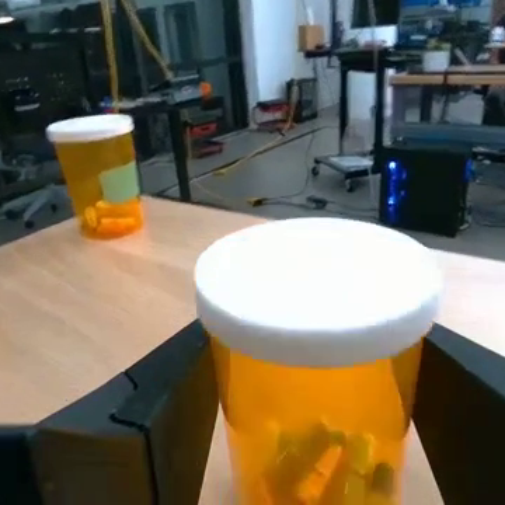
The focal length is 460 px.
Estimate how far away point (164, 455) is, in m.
0.065
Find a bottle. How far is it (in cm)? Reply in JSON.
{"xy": [319, 357], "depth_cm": 6.8}
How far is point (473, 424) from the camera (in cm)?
7.2
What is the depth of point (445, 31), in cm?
298.4
